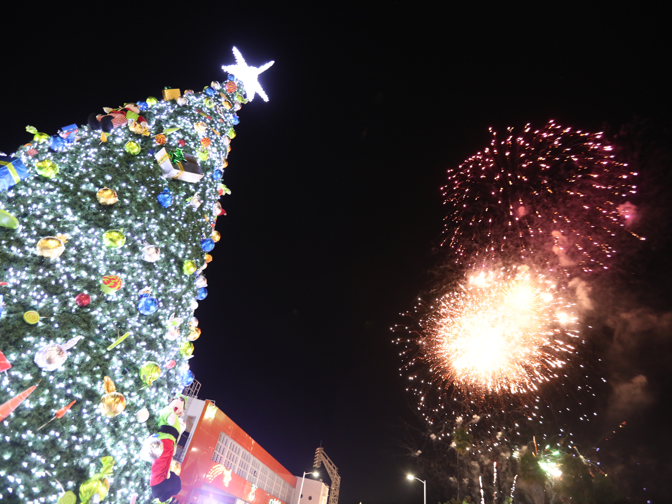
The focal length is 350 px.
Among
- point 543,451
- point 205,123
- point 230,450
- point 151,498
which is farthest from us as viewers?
point 543,451

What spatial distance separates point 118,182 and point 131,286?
5.30ft

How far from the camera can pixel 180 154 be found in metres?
5.98

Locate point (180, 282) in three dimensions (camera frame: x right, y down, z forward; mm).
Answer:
(-2583, 497, 5723)

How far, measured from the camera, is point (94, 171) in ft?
16.4

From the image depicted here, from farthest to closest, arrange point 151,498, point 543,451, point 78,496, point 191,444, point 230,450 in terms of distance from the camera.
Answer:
1. point 543,451
2. point 230,450
3. point 191,444
4. point 151,498
5. point 78,496

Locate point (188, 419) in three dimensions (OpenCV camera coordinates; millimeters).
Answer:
(-7897, 8922, 18478)

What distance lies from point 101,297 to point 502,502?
133 feet

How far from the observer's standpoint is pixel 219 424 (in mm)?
20127

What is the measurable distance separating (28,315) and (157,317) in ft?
5.33

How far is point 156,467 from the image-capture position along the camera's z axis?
4.73 metres

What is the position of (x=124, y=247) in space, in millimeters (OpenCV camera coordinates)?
(-3108, -62, 5024)

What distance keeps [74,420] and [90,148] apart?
3.78 m

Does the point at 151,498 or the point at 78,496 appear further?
the point at 151,498

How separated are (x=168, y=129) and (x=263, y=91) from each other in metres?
3.49

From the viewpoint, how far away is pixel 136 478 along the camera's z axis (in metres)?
4.57

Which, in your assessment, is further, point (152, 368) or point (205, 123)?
point (205, 123)

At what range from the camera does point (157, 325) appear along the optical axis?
5246 millimetres

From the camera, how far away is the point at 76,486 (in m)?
3.91

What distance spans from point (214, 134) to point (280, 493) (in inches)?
1463

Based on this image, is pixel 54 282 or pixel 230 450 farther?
pixel 230 450

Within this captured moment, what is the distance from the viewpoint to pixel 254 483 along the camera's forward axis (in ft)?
86.5

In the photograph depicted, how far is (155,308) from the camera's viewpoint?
516 centimetres
